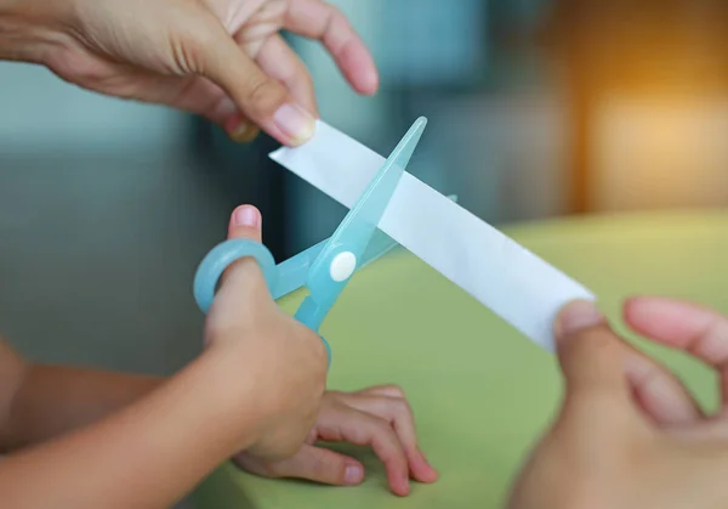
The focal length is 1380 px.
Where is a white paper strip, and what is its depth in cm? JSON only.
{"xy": [443, 235], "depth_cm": 56.8}
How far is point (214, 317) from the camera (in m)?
0.500
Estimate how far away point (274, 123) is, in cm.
68.7
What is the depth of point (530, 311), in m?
0.525
